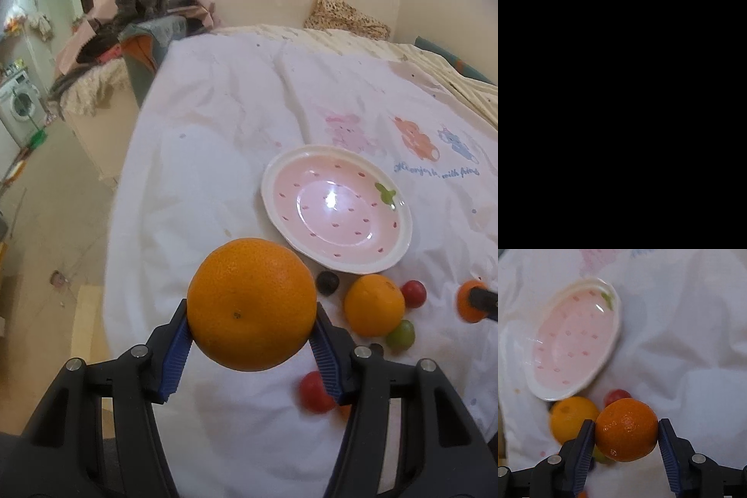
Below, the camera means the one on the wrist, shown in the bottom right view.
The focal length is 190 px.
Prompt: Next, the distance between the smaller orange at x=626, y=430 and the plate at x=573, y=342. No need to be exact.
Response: 22 centimeters

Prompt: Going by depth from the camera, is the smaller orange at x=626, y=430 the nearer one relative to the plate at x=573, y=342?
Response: yes

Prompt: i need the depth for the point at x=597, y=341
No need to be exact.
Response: 26 centimeters

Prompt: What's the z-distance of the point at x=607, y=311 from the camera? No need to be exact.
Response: 26 centimeters

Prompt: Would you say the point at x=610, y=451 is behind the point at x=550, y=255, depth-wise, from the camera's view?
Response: no

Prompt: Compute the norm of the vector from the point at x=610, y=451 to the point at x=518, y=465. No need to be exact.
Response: 26 centimeters

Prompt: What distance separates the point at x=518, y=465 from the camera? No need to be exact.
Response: 26 centimeters

